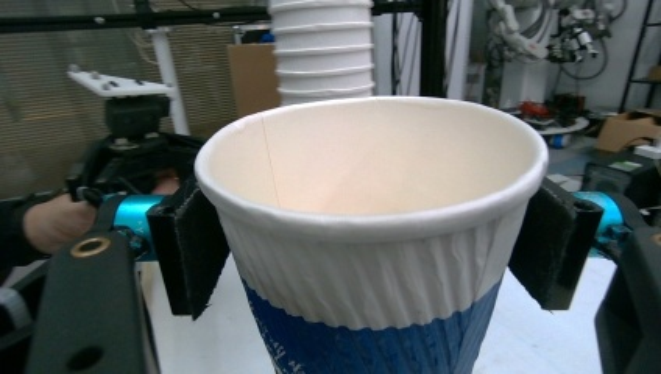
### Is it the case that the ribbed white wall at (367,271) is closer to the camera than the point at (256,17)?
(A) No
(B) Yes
(B) Yes

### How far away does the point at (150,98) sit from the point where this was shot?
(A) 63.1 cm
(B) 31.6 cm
(B) 31.6 cm

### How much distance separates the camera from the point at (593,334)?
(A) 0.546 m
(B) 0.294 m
(B) 0.294 m

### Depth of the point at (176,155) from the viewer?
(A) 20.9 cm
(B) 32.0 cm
(B) 32.0 cm

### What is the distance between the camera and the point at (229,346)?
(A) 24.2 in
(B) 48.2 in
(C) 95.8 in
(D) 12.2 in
(D) 12.2 in

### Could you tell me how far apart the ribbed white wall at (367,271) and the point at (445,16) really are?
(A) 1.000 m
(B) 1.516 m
(B) 1.516 m

